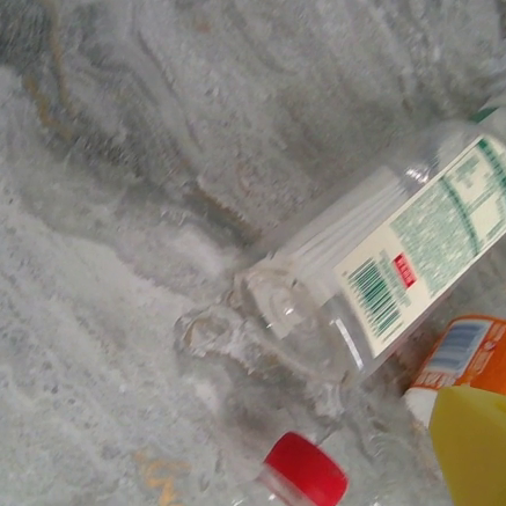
<question>If the green-labelled bottle at (401, 254) were spun around to face directly away from the orange bottle at (493, 351), which side of the picture would it be facing, left or right?</question>
<answer>left</answer>
<question>If detections are sorted by top-left-origin y in descending order, which comes first, the green-labelled bottle at (401, 254) or the red cap at (302, 473)?</question>
<answer>the red cap</answer>
<question>Camera's view: is leftward or rightward the way to push the red cap at (302, 473) so it ends up touching the green-labelled bottle at (401, 254)?</question>
<answer>rightward</answer>
<question>When handing tools across in bottom-to-top image order, which of the red cap at (302, 473) or the orange bottle at (493, 351) passes over last?</question>
<answer>the orange bottle</answer>
<question>After the red cap at (302, 473) and the orange bottle at (493, 351) trade places, the red cap at (302, 473) ends up on which side of where it started in the image, left or right?</question>
<answer>right</answer>
